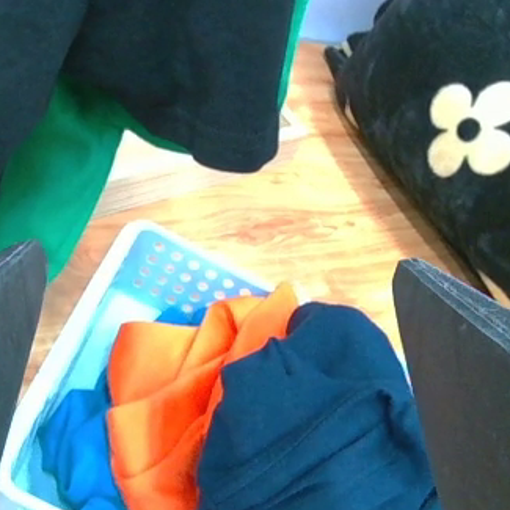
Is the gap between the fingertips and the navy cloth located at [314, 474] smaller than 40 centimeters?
Yep
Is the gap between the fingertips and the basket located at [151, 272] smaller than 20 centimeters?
Nope
